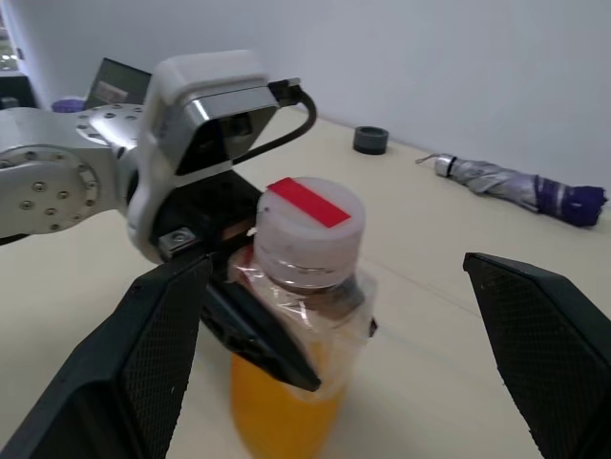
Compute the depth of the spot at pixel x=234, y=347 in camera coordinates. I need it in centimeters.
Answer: 16.0 cm
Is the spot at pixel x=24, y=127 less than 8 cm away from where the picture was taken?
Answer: no
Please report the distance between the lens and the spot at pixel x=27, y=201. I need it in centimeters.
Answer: 19.7 cm
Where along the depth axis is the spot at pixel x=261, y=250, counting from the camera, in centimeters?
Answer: 15.1 cm
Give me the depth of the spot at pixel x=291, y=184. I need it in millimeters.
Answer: 163 mm
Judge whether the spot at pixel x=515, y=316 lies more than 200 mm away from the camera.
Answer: no
